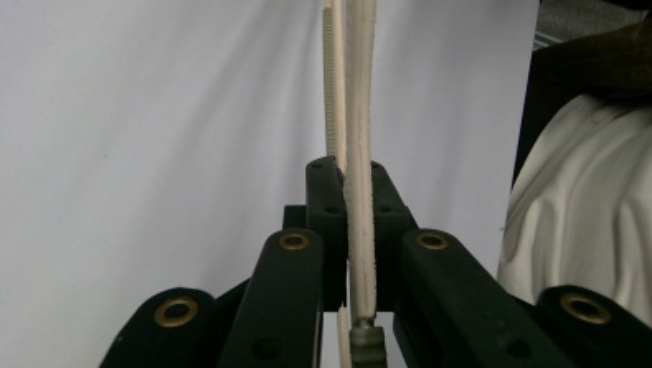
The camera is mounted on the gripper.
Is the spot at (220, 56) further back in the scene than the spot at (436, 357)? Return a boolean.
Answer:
True
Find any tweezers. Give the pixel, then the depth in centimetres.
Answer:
Can't see any tweezers.
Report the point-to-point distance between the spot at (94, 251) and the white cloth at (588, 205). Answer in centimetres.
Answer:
29.0
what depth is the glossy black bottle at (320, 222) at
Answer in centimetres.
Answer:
Not in this picture.
